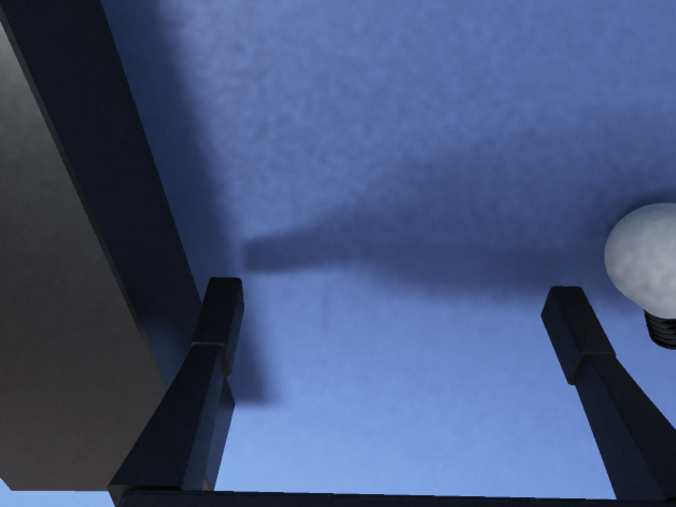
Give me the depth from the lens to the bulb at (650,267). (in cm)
Roughly 13.4 centimeters.
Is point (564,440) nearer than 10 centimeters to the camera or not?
Nope.
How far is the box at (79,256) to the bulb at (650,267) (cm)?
Roughly 13.5 centimeters.
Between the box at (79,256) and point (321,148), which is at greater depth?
Point (321,148).
